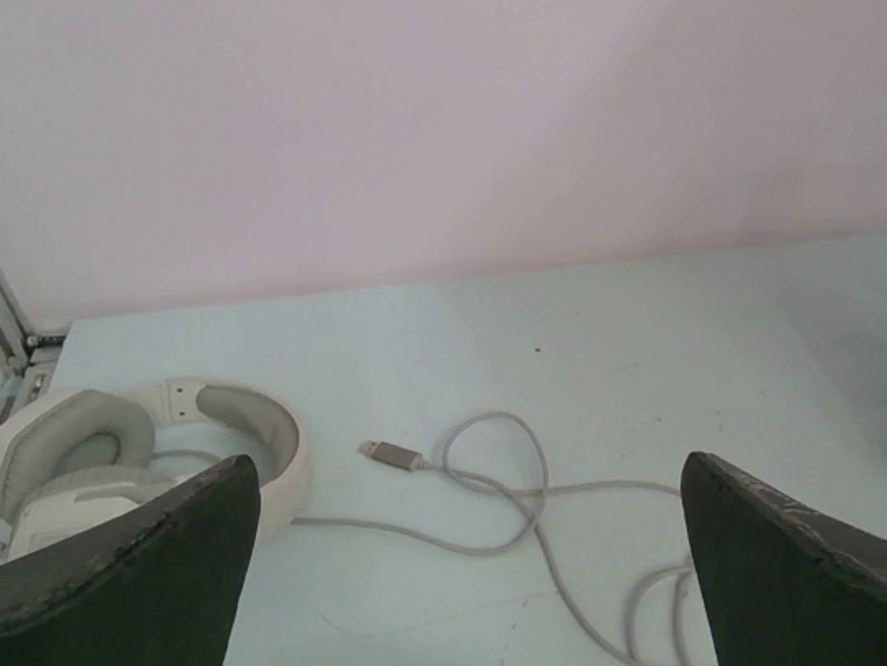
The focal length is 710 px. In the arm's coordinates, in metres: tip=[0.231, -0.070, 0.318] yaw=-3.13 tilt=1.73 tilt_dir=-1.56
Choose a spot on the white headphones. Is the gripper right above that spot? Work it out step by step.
White headphones: at (66, 475)
Going straight down, the gripper lands: below the image
Gap right in the image: about -0.255 m
Gap up in the image: about 0.195 m
Image right, in the arm's axes = (cos(yaw), sin(yaw)) = (cos(-3.13), sin(-3.13)) = (-1.000, -0.012)
Image up, in the arm's axes = (-sin(yaw), cos(yaw)) = (0.012, -1.000)
Move = gap right * image right + gap up * image up = -0.255 * (-1.000, -0.012) + 0.195 * (0.012, -1.000) = (0.257, -0.192) m
New position = tip + move = (0.231, -0.070) + (0.257, -0.192) = (0.488, -0.262) m
Distance to move = sqrt(0.257^2 + (-0.192)^2) = 0.321 m
Lined up (within 0.02 m)? 0.321 >= 0.02, so no
